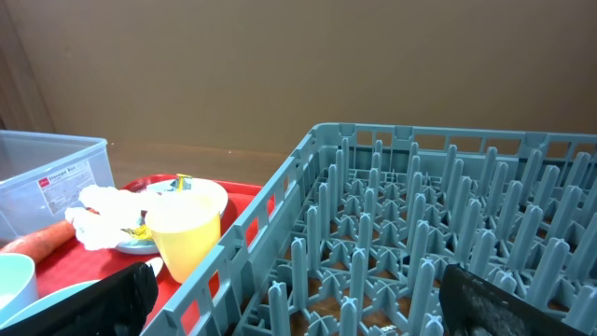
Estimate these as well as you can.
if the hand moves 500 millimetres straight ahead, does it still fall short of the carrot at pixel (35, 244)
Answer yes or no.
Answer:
no
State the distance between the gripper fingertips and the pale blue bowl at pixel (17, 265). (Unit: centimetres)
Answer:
Looks like 37.2 centimetres.
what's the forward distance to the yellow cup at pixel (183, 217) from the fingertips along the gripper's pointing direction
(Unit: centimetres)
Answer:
21.1 centimetres or so.
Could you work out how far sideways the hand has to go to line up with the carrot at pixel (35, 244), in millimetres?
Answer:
Should be 319 millimetres left.
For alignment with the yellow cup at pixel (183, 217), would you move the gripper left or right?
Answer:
From what I can see, left.
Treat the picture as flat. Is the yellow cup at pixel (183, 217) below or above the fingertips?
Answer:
In the picture, the yellow cup at pixel (183, 217) is above the fingertips.
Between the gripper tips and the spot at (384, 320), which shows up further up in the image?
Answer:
The gripper tips are further up in the image.
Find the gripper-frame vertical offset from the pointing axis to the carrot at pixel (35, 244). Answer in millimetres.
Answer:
It's 166 millimetres down in the gripper's frame.
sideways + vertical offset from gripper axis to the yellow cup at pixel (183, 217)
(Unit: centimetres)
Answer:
You'd move 12.7 centimetres left and 12.1 centimetres down.
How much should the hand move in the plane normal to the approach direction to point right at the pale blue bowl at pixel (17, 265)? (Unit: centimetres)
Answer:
It's 29.3 centimetres left and 15.4 centimetres down.
